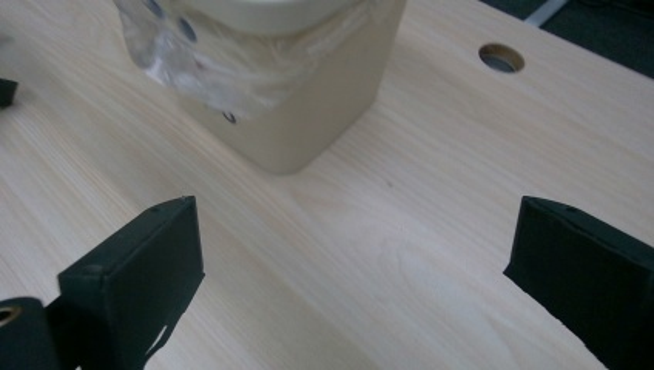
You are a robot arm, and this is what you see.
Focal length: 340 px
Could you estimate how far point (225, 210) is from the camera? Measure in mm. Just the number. 246
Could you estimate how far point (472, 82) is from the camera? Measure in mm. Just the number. 333
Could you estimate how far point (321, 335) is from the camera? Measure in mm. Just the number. 206
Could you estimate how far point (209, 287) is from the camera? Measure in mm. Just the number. 217
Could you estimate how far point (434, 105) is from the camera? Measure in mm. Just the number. 313
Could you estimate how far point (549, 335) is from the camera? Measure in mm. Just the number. 214
